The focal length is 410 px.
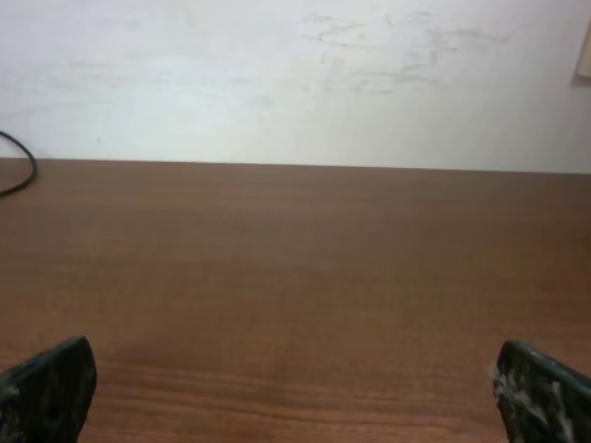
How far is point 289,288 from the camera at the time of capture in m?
0.384

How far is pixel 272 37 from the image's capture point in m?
0.547

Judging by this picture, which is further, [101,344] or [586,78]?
[586,78]

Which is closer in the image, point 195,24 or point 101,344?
point 101,344

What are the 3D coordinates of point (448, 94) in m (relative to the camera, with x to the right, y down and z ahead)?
(0.215, -0.178, 0.570)

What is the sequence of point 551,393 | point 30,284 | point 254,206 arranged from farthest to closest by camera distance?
point 254,206 > point 30,284 > point 551,393

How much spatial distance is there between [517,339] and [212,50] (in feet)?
1.642

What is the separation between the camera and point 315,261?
1.377 feet

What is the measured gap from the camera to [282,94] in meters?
0.585

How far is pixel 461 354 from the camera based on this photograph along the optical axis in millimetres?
314

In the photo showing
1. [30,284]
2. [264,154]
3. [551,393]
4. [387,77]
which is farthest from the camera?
[264,154]

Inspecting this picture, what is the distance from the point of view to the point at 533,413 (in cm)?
8.2

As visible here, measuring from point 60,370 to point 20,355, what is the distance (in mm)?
293

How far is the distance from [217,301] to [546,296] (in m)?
0.300

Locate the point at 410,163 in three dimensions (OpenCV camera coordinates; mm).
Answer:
(176, -88, 622)

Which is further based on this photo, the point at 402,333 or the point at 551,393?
the point at 402,333

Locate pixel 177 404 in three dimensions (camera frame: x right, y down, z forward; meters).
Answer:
(-0.080, 0.125, 0.277)

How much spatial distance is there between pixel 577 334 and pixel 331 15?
0.452m

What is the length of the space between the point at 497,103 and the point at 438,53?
113 millimetres

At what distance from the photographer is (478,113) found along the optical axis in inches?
22.77

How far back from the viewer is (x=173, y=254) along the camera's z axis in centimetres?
43.1

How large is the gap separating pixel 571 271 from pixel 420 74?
1.029 ft

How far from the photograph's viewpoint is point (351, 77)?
567mm
